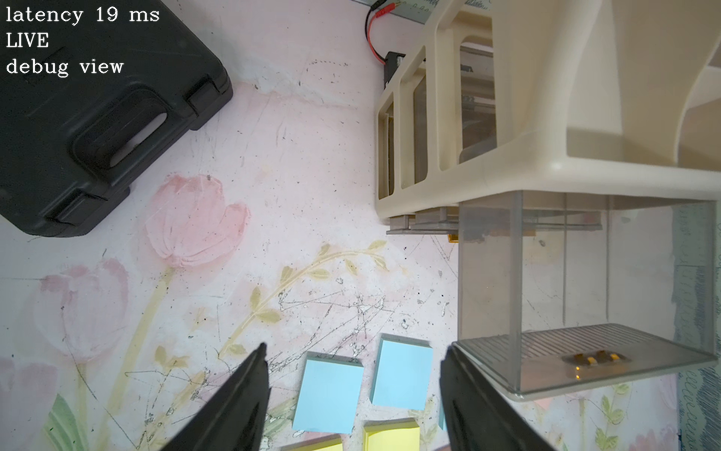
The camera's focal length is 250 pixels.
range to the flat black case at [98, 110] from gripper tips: 0.318m.
